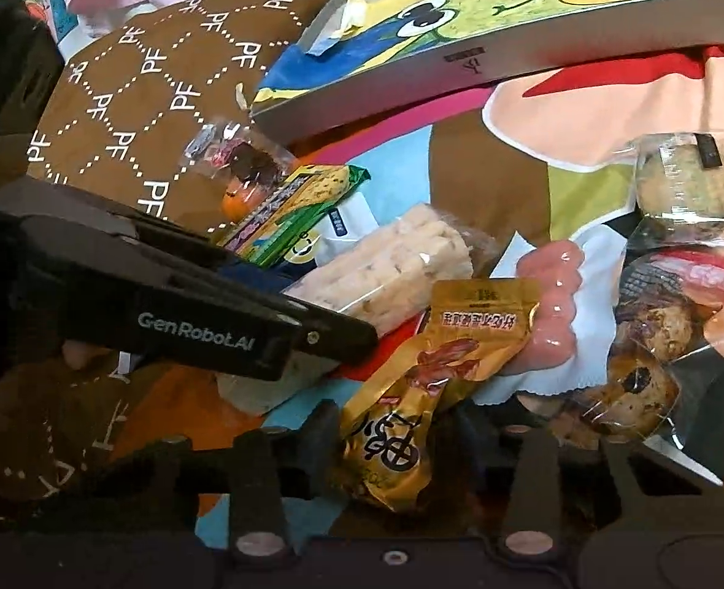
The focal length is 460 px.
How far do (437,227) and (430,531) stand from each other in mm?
126

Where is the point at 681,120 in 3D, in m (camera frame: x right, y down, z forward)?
(0.164, -0.092, 0.183)

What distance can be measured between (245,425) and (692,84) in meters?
0.289

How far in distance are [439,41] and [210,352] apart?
30.1 cm

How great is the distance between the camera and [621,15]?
178 mm

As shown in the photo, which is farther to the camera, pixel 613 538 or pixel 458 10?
pixel 458 10

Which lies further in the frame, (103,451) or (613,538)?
(103,451)

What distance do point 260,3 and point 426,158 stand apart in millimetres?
321

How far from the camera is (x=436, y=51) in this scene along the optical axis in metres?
0.233

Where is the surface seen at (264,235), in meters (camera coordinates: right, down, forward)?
(-0.052, -0.031, 0.239)

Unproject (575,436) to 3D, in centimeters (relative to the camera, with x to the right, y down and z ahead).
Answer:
(6.0, 4.1, 11.5)

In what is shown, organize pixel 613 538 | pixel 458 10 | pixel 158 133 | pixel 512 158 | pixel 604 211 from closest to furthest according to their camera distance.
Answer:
pixel 613 538, pixel 604 211, pixel 512 158, pixel 458 10, pixel 158 133

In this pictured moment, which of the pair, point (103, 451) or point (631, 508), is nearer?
point (631, 508)

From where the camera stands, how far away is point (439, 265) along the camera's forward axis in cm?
19.2

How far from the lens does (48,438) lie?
9.02 inches

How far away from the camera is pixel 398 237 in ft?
0.665

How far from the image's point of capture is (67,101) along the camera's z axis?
379 mm

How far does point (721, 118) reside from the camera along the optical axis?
0.165m

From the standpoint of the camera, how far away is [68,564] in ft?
0.145

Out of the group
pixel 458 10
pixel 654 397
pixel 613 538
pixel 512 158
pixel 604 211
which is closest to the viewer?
pixel 613 538

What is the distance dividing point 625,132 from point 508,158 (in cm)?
6.6

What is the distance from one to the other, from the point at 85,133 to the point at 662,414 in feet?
1.588

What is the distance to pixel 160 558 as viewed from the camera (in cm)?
5.0
